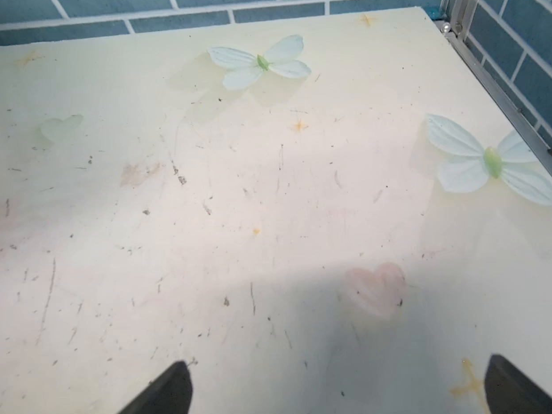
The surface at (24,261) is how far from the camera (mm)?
About 222 mm.

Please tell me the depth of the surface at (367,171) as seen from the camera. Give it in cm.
About 22.1 cm.

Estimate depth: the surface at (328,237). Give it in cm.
About 19.6 cm.

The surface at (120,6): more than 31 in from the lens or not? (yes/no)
No.

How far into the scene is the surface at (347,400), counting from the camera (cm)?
About 14.6 cm.

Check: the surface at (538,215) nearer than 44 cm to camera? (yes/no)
Yes.

